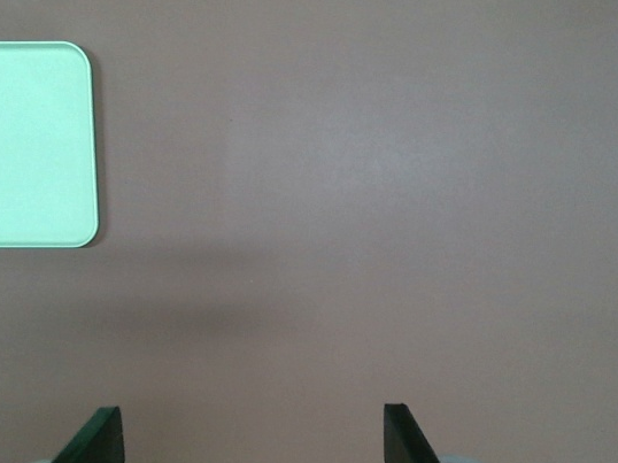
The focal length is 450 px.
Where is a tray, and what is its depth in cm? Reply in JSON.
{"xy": [6, 167], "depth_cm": 58.8}
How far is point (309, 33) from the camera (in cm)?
56.5
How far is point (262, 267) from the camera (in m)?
0.602
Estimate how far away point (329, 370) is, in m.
0.618
